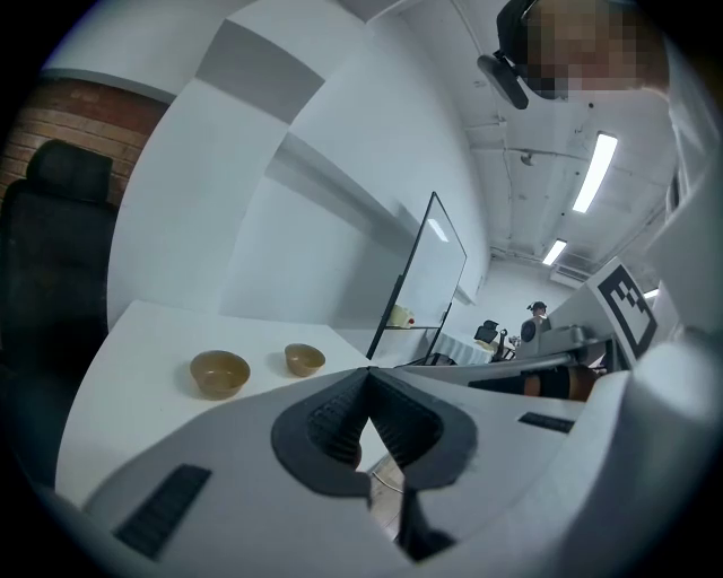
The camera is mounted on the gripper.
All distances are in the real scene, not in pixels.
how far is it the point at 393,173 to the point at 254,305
Roughly is fine. It comes to 1024 mm.
Which is at a greater distance from the camera, the point at 437,357 or the point at 425,216? Farther: the point at 437,357
How far from the camera would you say the point at 461,351 is? Roughly is fine. It's about 1841 mm away.
What is the direct line distance between the point at 461,351 and the point at 257,317? Roughly is fine. Around 2130 mm, point to point.
Is the point at 393,173 in front of the point at 254,305, as seen from the camera? (Y/N) N.
What's the 3D distance the point at 467,318 to the point at 437,357? Roughly is fine. My estimate is 2548 mm.
Tell me the distance from the viewpoint to the point at 467,318. Roughly is fine. That's 4200 mm.
